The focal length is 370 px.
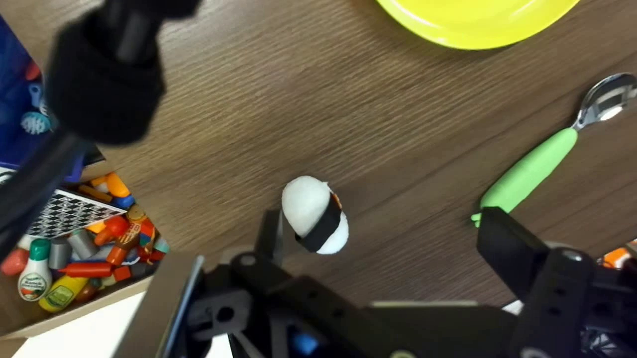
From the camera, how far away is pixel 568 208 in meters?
0.31

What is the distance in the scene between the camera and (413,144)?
263 mm

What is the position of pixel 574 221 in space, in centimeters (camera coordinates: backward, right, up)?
(-31.4, 21.9, -3.5)

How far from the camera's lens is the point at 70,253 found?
79.7 centimetres

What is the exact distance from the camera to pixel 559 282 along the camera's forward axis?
0.10 meters

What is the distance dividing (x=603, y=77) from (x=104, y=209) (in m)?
0.81

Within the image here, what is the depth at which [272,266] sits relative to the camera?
0.367 feet

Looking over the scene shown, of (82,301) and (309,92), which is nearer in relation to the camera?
(309,92)

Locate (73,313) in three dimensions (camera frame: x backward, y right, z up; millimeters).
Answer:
(-770, -520, -282)

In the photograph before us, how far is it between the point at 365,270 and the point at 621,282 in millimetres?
192

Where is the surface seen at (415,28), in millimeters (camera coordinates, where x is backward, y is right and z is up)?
(-223, 58, 93)

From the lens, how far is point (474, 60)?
25.2 centimetres

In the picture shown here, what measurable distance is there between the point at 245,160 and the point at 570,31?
0.814 ft

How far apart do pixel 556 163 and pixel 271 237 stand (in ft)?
0.82

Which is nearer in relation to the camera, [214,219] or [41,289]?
[214,219]

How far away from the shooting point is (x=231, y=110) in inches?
9.20

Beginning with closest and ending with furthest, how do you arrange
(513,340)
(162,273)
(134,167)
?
1. (513,340)
2. (162,273)
3. (134,167)

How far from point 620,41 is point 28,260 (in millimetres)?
1019

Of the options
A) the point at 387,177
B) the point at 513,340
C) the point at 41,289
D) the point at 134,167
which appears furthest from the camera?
the point at 41,289

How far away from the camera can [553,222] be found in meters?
0.31

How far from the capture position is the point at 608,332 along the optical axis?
0.12 m

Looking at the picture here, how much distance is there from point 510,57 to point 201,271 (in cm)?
25.2

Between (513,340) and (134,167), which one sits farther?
(134,167)
